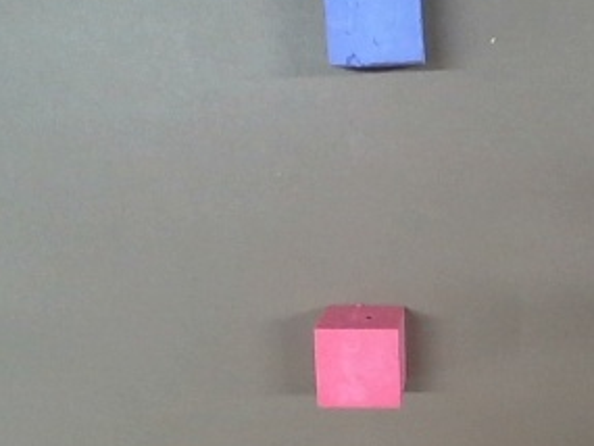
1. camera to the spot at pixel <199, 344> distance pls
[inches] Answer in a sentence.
The spot at pixel <199, 344> sits about 25.5 inches away.
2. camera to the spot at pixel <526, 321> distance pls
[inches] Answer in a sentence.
The spot at pixel <526, 321> sits about 23.5 inches away.
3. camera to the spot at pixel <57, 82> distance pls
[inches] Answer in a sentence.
The spot at pixel <57, 82> sits about 24.9 inches away.
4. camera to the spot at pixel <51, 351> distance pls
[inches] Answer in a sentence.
The spot at pixel <51, 351> sits about 26.5 inches away.
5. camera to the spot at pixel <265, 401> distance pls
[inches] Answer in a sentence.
The spot at pixel <265, 401> sits about 25.4 inches away.
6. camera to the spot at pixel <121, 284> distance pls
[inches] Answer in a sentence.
The spot at pixel <121, 284> sits about 25.7 inches away.
